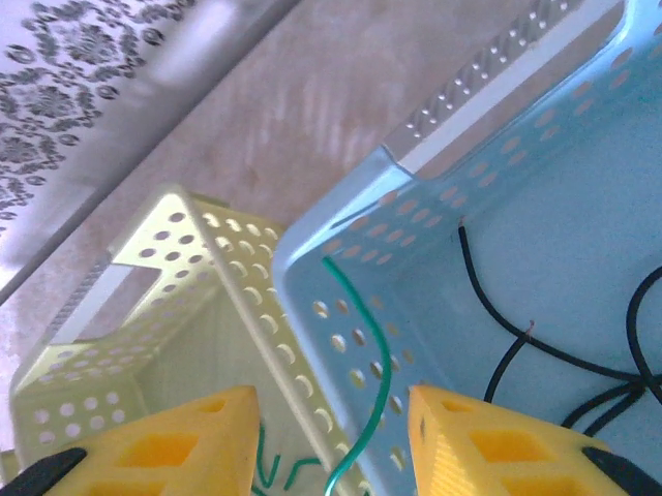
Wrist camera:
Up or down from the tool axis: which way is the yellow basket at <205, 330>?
down
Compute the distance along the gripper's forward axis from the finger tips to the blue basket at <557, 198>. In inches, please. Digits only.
3.9
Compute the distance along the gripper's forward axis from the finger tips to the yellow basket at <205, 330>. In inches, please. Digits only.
6.4
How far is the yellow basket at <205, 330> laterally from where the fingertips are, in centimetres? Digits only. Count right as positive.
-8.7
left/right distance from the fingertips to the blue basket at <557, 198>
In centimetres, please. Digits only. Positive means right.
+9.8
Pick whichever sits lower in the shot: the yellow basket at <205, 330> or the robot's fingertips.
the robot's fingertips
